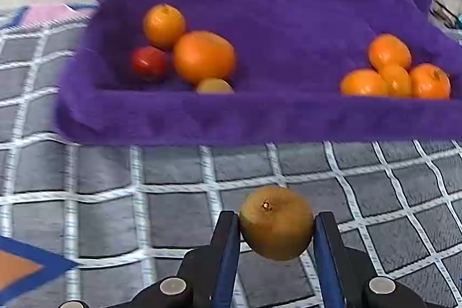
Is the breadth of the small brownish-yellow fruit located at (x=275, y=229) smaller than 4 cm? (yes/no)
Yes.
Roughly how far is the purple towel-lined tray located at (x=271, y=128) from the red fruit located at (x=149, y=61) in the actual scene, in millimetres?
91 mm.
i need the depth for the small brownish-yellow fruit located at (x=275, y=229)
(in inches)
4 in.
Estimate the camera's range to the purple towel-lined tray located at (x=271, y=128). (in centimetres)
21 cm.
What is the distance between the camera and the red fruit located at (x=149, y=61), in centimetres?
21 cm.
